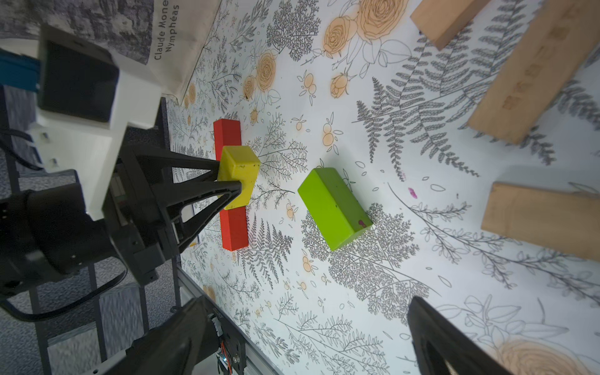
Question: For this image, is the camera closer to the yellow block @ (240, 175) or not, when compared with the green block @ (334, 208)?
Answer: no

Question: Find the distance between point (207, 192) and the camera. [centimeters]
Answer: Point (207, 192) sits about 18.6 cm away.

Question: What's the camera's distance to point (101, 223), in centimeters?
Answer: It's 14.8 cm away.

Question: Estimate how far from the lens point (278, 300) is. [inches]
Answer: The camera is 11.1 in from point (278, 300).

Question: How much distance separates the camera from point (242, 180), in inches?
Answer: About 8.4 in from the camera.

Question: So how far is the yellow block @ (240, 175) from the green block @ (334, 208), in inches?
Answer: They're about 4.0 in apart.

